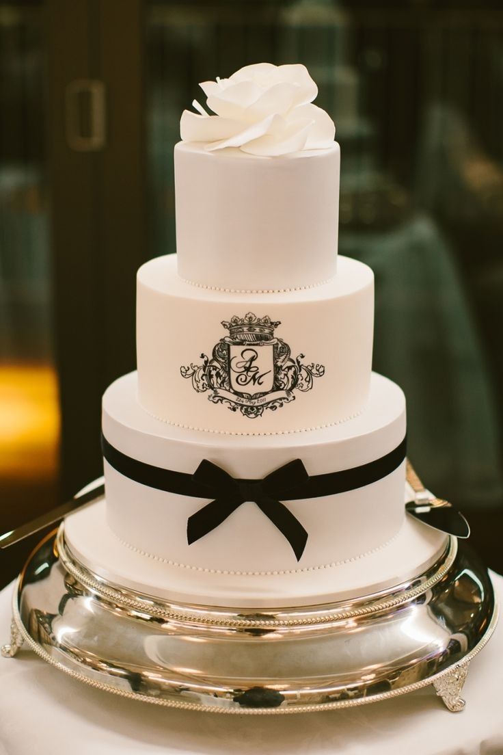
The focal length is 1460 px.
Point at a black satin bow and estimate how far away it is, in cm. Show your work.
Pixel: (249, 492)
Edges: (193, 480), (306, 481)
Size in pixels = √((306 - 193)² + (481 - 480)²) = 113 px
Real size ≈ 10.2 cm
Depth = focal length · real size / size in pixels = 1460 · 10.2 / 113 = 131.8 cm
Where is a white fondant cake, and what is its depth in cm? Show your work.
Pixel: (255, 380)
Edges: (251, 603), (262, 63)
Size in pixels = √((262 - 251)² + (603 - 63)²) = 540 px
Real size ≈ 49.7 cm
Depth = focal length · real size / size in pixels = 1460 · 49.7 / 540 = 134.4 cm
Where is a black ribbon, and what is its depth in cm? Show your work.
Pixel: (253, 488)
Edges: (106, 459), (393, 470)
Size in pixels = √((393 - 106)² + (470 - 459)²) = 287 px
Real size ≈ 26.1 cm
Depth = focal length · real size / size in pixels = 1460 · 26.1 / 287 = 132.8 cm
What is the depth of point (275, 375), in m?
1.337
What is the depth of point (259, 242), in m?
1.331
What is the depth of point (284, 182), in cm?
131.7
